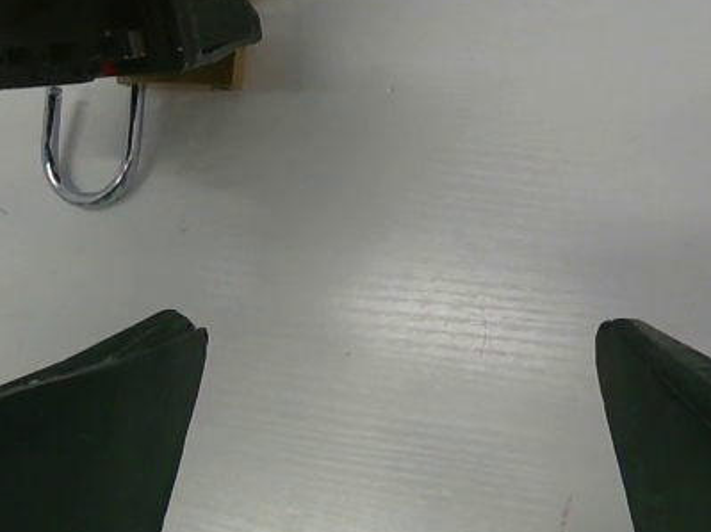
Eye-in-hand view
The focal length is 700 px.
1. Estimate, in the real 3D scene, the distance from the surface at (x=116, y=22) to the surface at (x=77, y=232). In cm, please. Round it. Just the number.
14
2. What depth would a depth sensor at the camera report for the surface at (x=633, y=392) (cm)? Round it. Just the number.
12
3. For this photo, is the surface at (x=496, y=120) or the surface at (x=116, y=22) closer to the camera?
surface at (x=116, y=22)
4. what depth is the surface at (x=200, y=317) at
In cm, please. Round it. Just the number.
32
5. Now determine: the surface at (x=77, y=232) or the surface at (x=435, y=148), which is farther from the camera?
surface at (x=77, y=232)
6. what depth is the surface at (x=344, y=111) at
In cm, please. Round it. Just the number.
32
